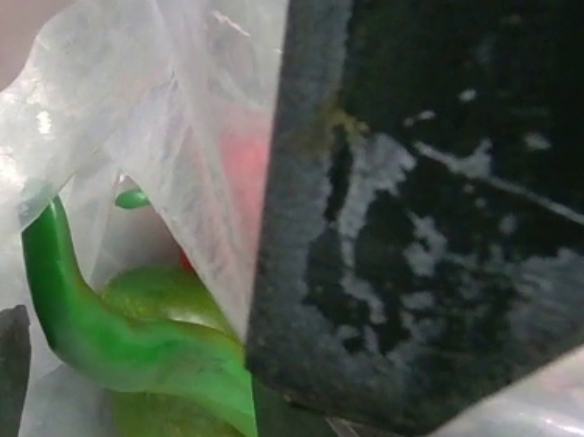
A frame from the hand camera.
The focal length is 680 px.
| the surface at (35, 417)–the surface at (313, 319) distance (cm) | 21.1 |
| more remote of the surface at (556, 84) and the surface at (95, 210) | surface at (95, 210) |
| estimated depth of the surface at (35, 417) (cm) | 22.3 |
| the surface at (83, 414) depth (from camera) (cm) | 23.5 |
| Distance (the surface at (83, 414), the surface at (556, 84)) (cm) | 23.1 |
